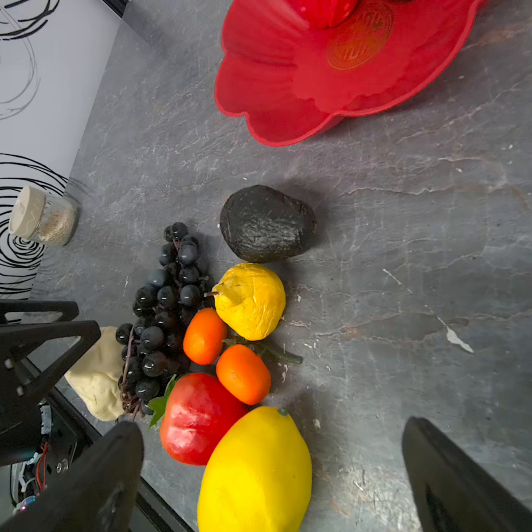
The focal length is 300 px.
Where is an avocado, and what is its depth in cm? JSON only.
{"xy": [267, 224], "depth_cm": 20.8}
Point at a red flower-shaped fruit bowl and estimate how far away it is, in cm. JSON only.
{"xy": [297, 78], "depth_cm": 29.3}
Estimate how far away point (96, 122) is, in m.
0.584
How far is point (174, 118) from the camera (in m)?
0.419
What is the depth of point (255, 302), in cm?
21.2
